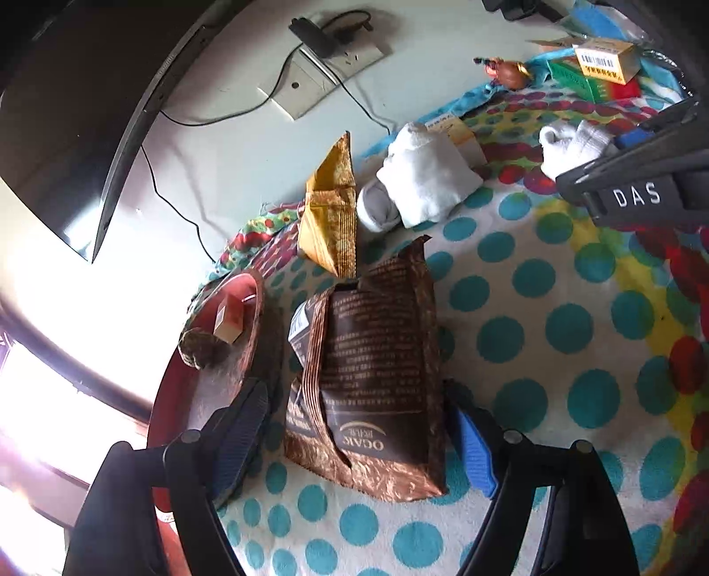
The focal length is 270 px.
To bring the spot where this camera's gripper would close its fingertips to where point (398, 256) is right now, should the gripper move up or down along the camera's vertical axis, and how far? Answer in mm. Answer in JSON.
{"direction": "up", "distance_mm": 59}

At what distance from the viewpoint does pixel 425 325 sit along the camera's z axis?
0.110 meters

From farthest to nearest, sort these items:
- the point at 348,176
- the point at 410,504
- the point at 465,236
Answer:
the point at 348,176 → the point at 465,236 → the point at 410,504

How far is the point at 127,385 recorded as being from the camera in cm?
123.8

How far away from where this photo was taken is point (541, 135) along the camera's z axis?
11.3 centimetres

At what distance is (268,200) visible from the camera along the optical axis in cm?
44.9

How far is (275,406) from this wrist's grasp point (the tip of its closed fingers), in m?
0.103

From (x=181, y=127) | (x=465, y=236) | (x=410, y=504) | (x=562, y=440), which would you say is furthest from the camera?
(x=181, y=127)

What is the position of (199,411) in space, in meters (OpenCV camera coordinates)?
(-0.196, 0.138, 0.296)

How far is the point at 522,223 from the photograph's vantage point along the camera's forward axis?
13.7 cm

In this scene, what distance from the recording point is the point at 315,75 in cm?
28.3

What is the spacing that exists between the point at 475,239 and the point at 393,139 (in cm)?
24.7

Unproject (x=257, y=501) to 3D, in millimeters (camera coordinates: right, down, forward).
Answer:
(-69, 146, 155)

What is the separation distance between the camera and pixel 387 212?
199 mm

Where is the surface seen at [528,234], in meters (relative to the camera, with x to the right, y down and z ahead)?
(0.104, -0.042, 0.130)

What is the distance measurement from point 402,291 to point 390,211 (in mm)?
103

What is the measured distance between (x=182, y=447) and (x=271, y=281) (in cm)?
28.9

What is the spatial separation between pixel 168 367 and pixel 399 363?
0.444 m

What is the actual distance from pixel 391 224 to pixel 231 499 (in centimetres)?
26.8

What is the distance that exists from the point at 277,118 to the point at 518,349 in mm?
432

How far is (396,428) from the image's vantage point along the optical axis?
0.089 meters

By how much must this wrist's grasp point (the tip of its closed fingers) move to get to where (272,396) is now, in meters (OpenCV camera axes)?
(-0.064, 0.041, 0.080)

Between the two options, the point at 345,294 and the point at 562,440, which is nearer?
the point at 562,440

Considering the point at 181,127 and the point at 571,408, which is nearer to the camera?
the point at 571,408

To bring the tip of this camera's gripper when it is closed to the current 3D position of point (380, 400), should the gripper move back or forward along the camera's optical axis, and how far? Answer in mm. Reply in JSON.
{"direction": "back", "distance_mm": 36}

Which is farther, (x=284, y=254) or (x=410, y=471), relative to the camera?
(x=284, y=254)

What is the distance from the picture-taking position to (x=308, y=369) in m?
0.116
